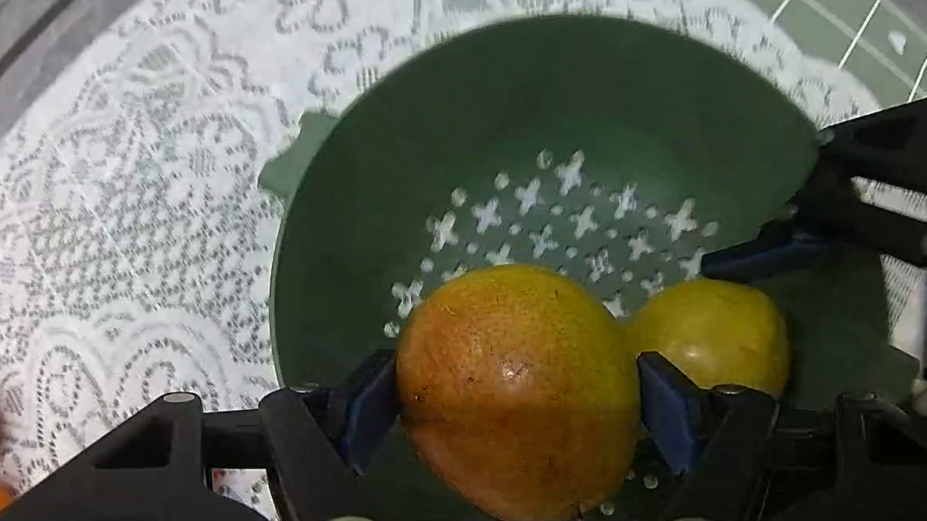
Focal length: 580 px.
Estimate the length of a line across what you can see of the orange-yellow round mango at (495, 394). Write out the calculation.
True size ~ 5.4 cm
Edges: (399, 394), (638, 394)
Size in the image = 638 - 399 = 239 px
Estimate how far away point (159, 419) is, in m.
0.079
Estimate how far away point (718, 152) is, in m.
0.229
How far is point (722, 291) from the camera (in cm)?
19.6
